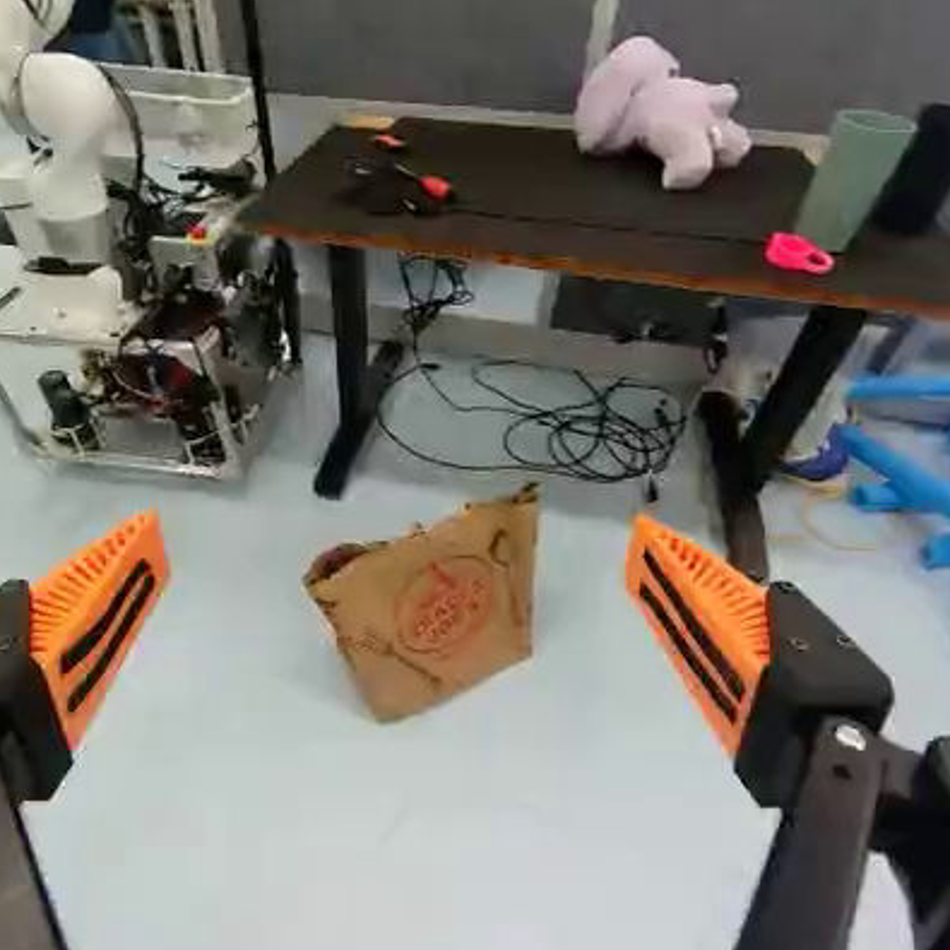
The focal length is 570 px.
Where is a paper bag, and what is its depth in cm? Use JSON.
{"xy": [426, 612], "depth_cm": 89.0}
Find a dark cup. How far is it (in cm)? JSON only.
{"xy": [948, 133], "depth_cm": 75.5}
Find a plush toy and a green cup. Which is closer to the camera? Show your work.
Plush toy: pixel (640, 102), depth ~ 99.3 cm
Green cup: pixel (869, 143), depth ~ 70.1 cm
Comparison: 70.1 < 99.3
Closer to the camera: green cup
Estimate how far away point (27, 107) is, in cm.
80.0
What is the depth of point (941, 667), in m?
1.013
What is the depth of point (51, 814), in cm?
83.9
